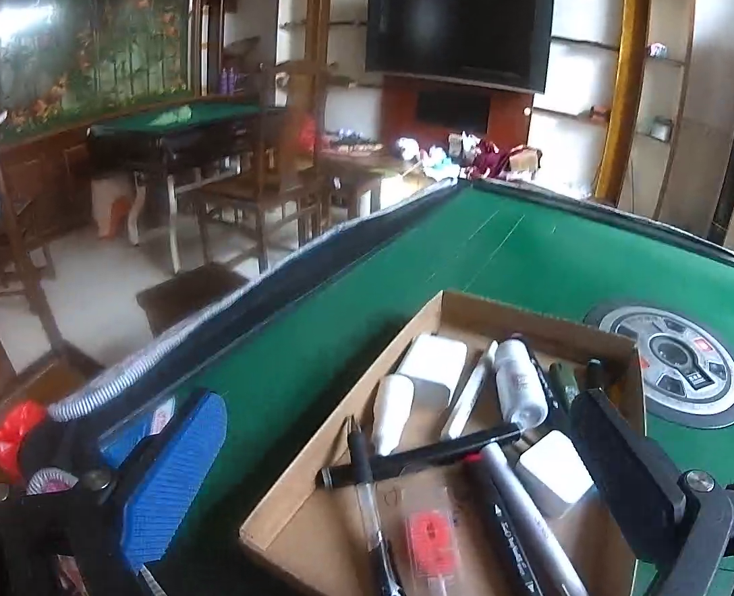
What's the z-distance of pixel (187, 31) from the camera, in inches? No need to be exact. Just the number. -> 104
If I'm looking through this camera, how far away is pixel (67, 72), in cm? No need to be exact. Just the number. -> 198
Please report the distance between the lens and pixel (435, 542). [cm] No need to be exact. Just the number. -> 21
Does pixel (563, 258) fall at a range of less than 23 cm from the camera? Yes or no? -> No
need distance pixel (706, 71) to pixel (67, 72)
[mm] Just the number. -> 3973
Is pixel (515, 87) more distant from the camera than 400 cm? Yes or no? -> No
